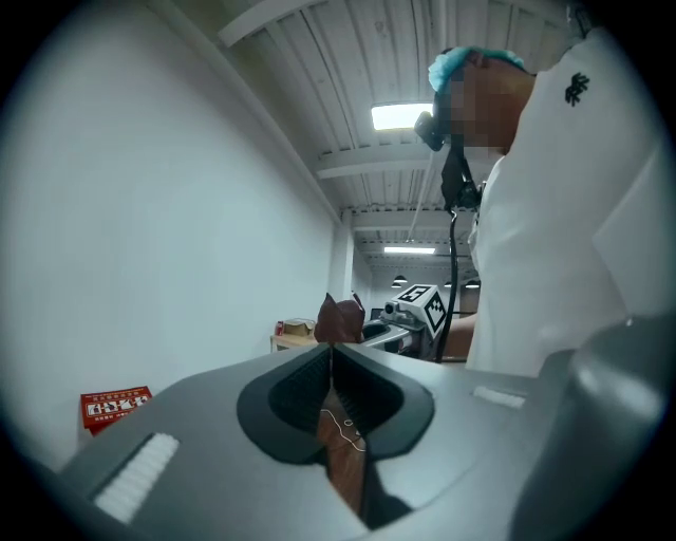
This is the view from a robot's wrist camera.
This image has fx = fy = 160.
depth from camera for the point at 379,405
Approximately 6.2 cm.

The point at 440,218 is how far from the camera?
It's roughly 242.5 cm from the lens.

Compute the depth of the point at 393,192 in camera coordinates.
The camera is 223.4 cm from the point at 393,192.

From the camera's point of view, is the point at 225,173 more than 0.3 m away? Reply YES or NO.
YES

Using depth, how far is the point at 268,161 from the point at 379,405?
Roughly 143.5 cm in a straight line.

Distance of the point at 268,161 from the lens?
Depth: 103.0 cm.

